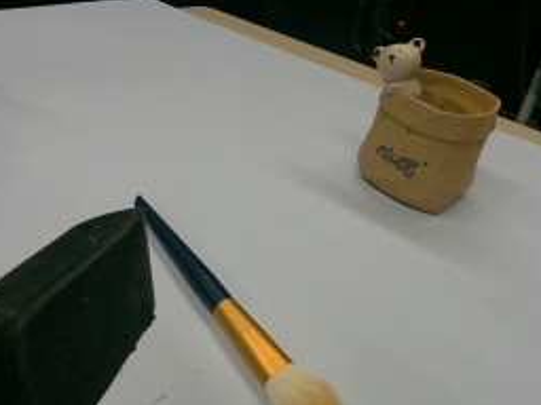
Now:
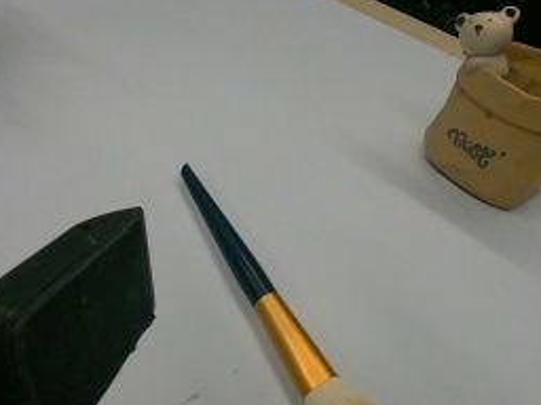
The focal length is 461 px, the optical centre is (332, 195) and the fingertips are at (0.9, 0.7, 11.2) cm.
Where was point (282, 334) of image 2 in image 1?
[240, 333]
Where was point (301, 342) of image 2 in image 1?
[257, 338]
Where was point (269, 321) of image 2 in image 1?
[227, 323]
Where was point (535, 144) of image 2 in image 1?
[451, 152]
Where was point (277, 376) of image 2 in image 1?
[239, 371]
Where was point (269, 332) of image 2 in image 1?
[228, 332]
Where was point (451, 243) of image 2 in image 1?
[388, 246]
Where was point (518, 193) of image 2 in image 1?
[443, 197]
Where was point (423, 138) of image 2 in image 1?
[356, 158]
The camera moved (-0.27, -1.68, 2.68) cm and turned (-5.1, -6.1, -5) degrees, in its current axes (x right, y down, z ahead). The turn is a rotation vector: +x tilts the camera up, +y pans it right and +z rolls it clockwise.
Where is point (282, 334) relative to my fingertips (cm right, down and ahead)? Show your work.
Same point in image 1: (240, 333)
Lens distortion: small
With the camera's turn undone = (240, 333) rotated by (5.1, 6.1, 5) degrees = (282, 281)
Shift in y = 281 - 334 = -53 px
Pixels from centre = 281 - 195 = 86 px
Depth = (focal length · move down - pixels from centre · move ahead) / shift = (461 · (-1.68) - 86 · 2.68) / (-53) = (-774.48 - 230.48) / (-53) = -1004.96 / (-53) = 19.0 cm
Right of the camera = (x - centre x) · depth / focal length = (282 - 332) · 19.0 / 461 = -2.1 cm
Down from the camera = (y - centre y) · depth / focal length = (334 - 195) · 19.0 / 461 = 5.7 cm
From the fingertips = (right, down, depth) - fingertips = (-2.1, 5.7, 19.0) - (0.9, 0.7, 11.2) = (-3.0, 5.0, 7.8) cm
Between the fingers? no
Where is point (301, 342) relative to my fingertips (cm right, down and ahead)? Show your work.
Same point in image 1: (257, 338)
Lens distortion: small
With the camera's turn undone = (257, 338) rotated by (5.1, 6.1, 5) degrees = (298, 288)
Shift in y = 288 - 342 = -54 px
Pixels from centre = 288 - 195 = 93 px
Depth = (focal length · move down - pixels from centre · move ahead) / shift = (461 · (-1.68) - 93 · 2.68) / (-54) = (-774.48 - 249.24) / (-54) = -1023.72 / (-54) = 19.0 cm
Right of the camera = (x - centre x) · depth / focal length = (301 - 332) · 19.0 / 461 = -1.3 cm
Down from the camera = (y - centre y) · depth / focal length = (342 - 195) · 19.0 / 461 = 6.1 cm
From the fingertips = (right, down, depth) - fingertips = (-1.3, 6.1, 19.0) - (0.9, 0.7, 11.2) = (-2.2, 5.4, 7.8) cm
Between the fingers? no
